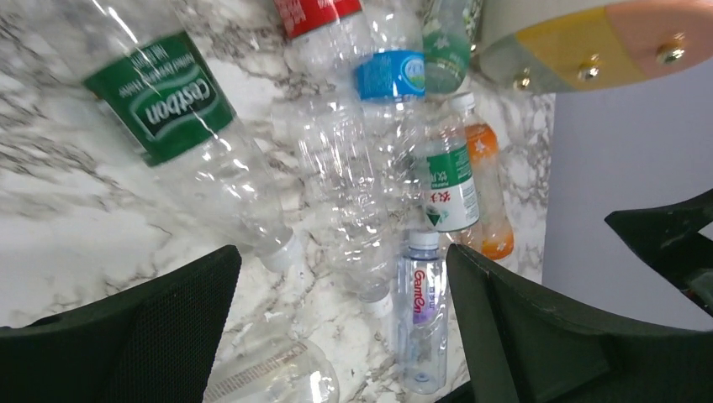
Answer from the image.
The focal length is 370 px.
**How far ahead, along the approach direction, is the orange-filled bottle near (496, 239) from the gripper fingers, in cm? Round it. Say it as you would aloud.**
Eighteen centimetres.

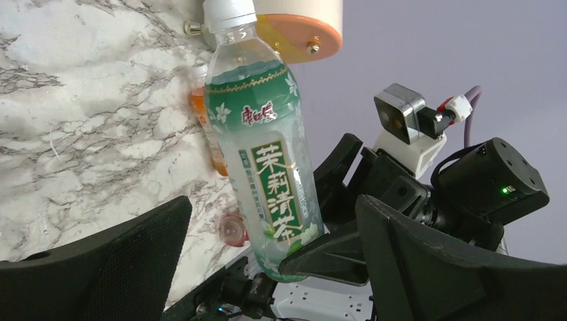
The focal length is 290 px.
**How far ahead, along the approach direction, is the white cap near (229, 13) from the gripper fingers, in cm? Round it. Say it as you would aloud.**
Ten centimetres.

